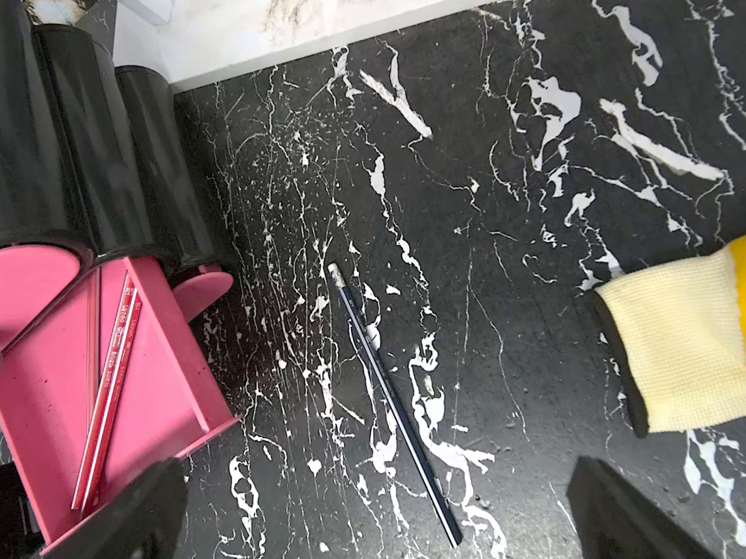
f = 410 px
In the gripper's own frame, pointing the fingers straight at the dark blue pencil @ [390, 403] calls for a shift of 0.6 cm right and 12.6 cm down.
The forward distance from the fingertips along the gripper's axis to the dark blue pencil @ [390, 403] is 14.4 cm.
